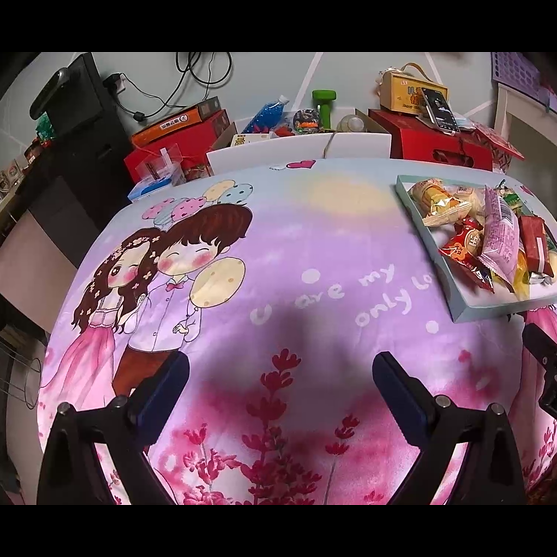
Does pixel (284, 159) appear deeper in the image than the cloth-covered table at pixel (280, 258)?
Yes.
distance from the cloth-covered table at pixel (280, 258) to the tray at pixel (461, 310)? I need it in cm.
Estimated: 19.5 cm.
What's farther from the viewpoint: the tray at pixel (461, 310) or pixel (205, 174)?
I think pixel (205, 174).
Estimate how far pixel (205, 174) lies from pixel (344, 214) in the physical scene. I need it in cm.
~45.6 cm
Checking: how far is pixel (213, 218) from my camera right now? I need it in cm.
Estimated at 32.3 cm.
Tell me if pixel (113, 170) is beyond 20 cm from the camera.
Yes.
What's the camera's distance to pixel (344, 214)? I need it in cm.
I'd say 28.1 cm.
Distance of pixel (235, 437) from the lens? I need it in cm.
About 14.5 cm.
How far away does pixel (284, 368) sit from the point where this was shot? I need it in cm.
I'd estimate 17.6 cm.
